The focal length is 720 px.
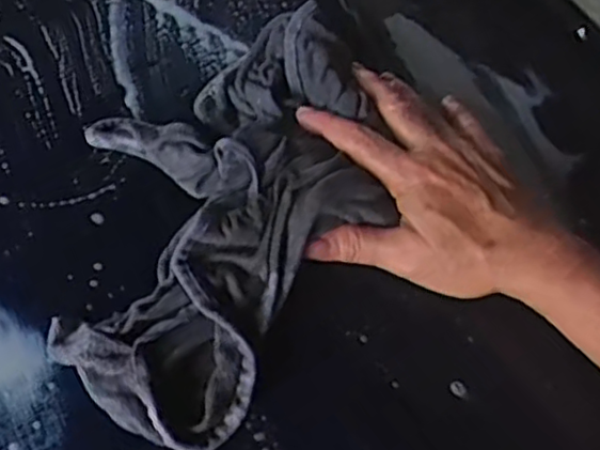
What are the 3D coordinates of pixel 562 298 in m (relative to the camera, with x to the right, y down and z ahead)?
(0.142, 0.040, 0.399)

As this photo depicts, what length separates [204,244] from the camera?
1.321ft

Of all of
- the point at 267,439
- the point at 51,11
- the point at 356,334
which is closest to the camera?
the point at 267,439

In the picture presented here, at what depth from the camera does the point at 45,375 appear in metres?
0.373

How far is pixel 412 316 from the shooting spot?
0.421m

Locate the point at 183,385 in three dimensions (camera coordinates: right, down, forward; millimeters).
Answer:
(-60, 82, 367)

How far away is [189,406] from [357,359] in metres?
0.099

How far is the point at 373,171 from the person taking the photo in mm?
448

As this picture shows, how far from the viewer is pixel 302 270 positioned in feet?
1.368

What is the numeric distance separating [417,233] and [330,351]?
0.277ft

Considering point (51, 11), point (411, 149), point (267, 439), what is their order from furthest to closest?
point (51, 11)
point (411, 149)
point (267, 439)

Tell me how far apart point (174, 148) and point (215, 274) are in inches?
3.82

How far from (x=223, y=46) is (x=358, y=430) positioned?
300mm

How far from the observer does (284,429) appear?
373 millimetres

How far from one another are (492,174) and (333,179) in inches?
3.92

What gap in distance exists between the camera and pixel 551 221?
426mm

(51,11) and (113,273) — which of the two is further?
(51,11)

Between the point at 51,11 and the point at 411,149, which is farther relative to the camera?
the point at 51,11

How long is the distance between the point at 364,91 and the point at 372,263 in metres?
0.128

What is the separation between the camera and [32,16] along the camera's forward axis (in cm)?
53.4

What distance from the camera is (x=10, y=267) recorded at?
0.406 meters

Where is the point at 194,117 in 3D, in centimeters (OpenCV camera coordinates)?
(-7.1, -7.3, 48.4)

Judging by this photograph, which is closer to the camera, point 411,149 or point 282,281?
point 282,281
